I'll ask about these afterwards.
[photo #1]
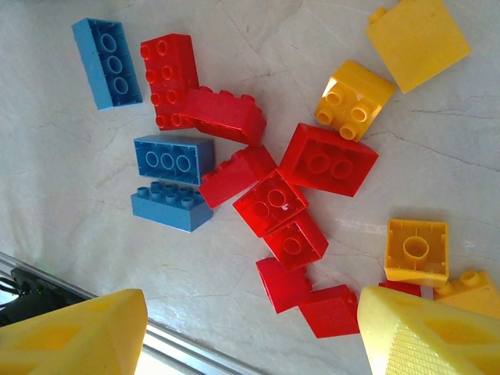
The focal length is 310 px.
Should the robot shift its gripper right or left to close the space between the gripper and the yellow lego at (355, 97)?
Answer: right
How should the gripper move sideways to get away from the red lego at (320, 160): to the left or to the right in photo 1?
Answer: left
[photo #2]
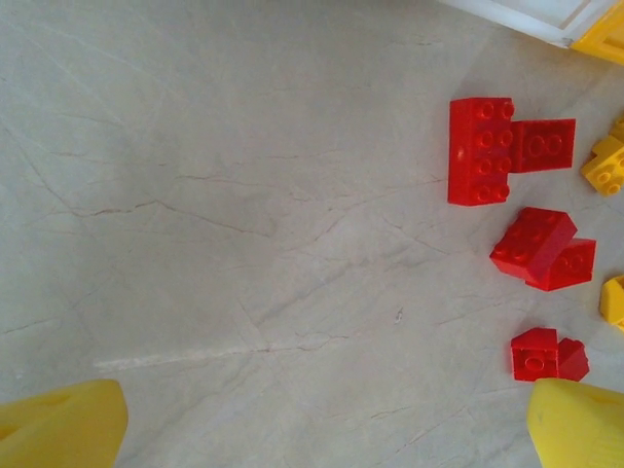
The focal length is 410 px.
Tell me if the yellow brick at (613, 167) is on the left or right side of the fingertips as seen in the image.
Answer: right
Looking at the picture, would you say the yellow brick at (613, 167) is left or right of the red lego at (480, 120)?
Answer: right
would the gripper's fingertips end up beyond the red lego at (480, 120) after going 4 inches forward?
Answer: no
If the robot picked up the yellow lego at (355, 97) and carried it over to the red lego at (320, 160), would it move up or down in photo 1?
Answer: down
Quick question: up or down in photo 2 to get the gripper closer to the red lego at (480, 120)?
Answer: up
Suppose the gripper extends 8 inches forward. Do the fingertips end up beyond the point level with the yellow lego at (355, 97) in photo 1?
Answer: yes
